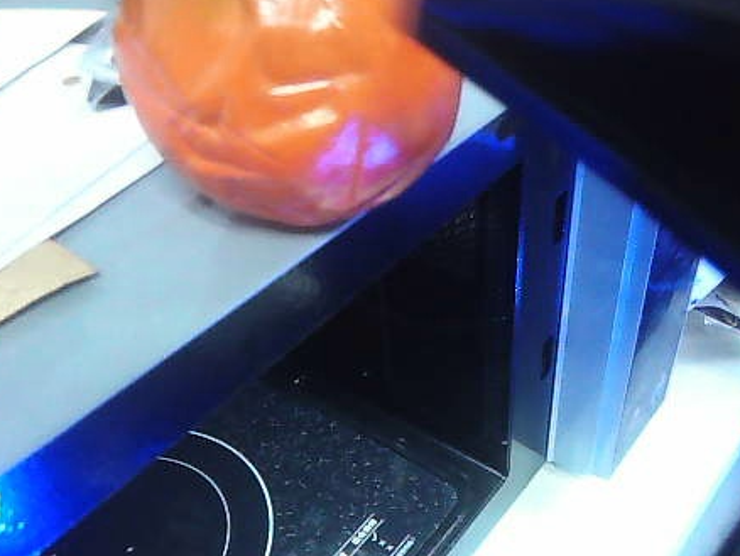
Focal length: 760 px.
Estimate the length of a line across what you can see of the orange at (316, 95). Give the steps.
Physical size ≈ 7.4 cm
Endpoints: (125, 95), (460, 95)
Size in pixels = 460 - 125 = 335 px
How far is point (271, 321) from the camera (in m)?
0.190
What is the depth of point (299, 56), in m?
0.148
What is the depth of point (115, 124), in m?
0.236
